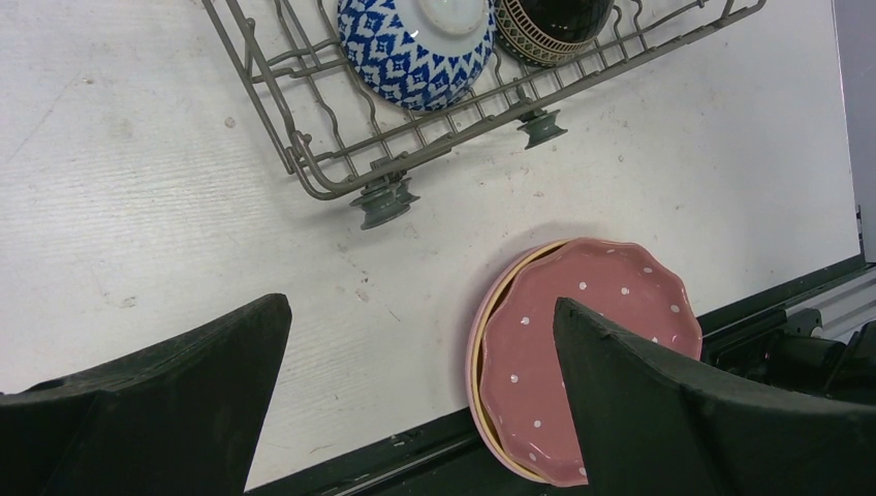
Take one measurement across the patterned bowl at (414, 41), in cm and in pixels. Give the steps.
Real size ≈ 9.9 cm
Opposite edges: (346, 55), (490, 55)
Apparent size = 490 - 346 = 144 px
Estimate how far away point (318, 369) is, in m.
0.31
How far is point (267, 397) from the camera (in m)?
0.13
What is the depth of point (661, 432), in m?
0.08
